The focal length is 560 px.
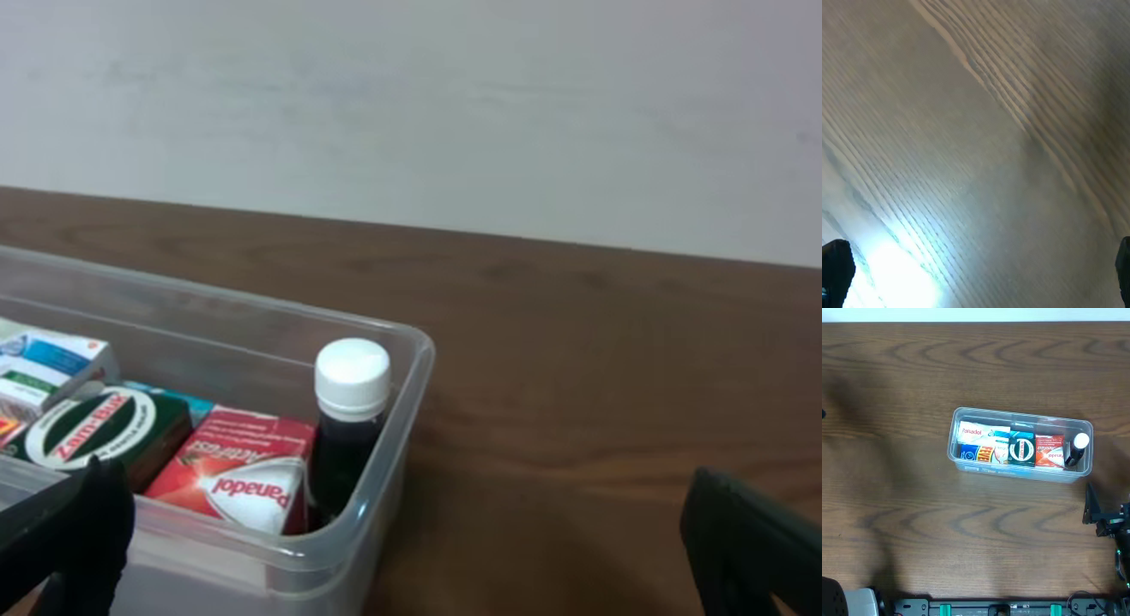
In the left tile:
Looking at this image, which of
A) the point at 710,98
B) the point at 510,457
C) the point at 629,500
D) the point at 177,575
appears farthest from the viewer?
the point at 710,98

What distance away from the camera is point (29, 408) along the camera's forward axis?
0.901 ft

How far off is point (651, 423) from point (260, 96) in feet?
1.518

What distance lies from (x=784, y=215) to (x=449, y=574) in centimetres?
49.9

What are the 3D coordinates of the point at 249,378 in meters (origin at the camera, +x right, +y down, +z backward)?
(-0.092, 0.040, -0.317)

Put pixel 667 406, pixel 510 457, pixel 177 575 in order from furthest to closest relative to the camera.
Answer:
pixel 667 406 > pixel 510 457 > pixel 177 575

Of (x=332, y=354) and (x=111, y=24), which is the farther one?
(x=111, y=24)

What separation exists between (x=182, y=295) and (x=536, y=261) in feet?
1.185

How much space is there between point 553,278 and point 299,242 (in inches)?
10.01

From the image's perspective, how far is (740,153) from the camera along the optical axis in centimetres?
52.3

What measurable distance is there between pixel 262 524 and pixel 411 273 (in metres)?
0.318

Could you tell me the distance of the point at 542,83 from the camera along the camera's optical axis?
0.512 m

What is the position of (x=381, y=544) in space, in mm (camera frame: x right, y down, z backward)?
(-14, 115, -271)

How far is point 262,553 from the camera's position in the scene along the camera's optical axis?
0.183 metres

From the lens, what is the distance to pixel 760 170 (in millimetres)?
528

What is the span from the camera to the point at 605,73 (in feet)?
1.642

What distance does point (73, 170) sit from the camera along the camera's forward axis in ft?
2.073

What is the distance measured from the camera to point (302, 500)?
255 millimetres

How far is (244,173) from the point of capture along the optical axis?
1.968ft

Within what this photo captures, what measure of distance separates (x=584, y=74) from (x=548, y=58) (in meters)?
0.036

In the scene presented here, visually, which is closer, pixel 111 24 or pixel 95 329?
pixel 95 329

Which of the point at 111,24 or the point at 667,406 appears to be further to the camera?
the point at 111,24

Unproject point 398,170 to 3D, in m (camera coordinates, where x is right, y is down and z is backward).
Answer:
(-0.012, -0.141, -0.573)
